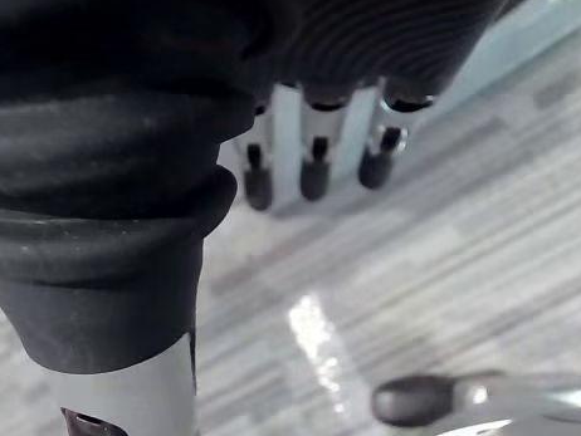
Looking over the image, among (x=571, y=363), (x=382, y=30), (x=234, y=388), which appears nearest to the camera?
(x=382, y=30)

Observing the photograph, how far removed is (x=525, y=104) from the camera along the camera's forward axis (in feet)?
2.071

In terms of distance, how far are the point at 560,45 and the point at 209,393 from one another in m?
0.806

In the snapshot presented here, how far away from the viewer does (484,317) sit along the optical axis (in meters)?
0.556

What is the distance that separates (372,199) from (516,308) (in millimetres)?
266

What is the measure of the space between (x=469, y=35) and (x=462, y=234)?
1.874 feet

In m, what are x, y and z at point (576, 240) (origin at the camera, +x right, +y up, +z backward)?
(0.414, -0.034, -0.559)

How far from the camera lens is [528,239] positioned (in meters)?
0.573

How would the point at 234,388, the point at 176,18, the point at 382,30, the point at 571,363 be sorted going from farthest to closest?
the point at 234,388 → the point at 571,363 → the point at 382,30 → the point at 176,18

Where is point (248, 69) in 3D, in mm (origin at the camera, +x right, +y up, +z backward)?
(-6, 20, -53)

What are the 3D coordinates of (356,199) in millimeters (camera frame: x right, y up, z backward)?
(112, 31, -650)

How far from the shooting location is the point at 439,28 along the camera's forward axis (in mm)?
72

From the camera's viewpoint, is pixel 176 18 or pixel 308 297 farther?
pixel 308 297

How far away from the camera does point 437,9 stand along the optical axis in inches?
2.64

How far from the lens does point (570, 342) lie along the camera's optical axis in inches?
20.52

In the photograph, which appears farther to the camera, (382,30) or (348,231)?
(348,231)

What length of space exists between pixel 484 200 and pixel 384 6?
2.002 feet

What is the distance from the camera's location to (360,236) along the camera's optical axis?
0.632 m

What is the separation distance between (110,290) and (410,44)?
6.8cm

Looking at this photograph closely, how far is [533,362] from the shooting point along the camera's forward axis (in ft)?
1.723

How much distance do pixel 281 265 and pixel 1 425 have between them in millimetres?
614

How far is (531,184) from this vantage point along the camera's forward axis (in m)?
0.596

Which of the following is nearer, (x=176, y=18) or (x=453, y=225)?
(x=176, y=18)
